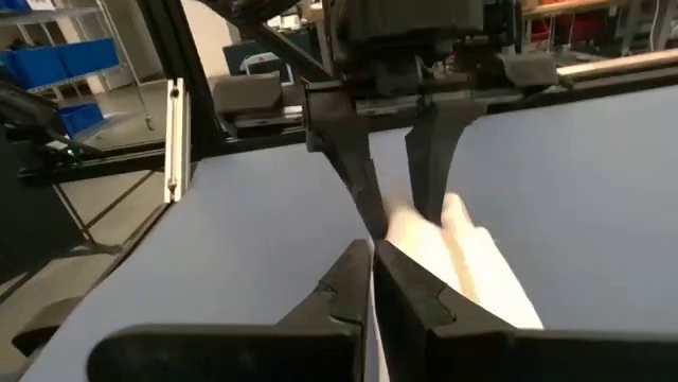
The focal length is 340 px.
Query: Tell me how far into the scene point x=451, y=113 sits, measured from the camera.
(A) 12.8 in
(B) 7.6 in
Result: (B)
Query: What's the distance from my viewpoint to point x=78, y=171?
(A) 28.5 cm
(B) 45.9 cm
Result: (B)
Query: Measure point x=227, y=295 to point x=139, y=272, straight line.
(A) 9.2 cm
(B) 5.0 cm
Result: (A)
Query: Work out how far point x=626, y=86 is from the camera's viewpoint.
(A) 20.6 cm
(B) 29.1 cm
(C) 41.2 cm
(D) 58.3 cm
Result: (C)
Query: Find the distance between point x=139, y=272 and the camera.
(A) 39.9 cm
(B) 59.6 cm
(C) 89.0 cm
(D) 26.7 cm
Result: (D)
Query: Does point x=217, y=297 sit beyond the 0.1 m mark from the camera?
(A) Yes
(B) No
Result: (A)
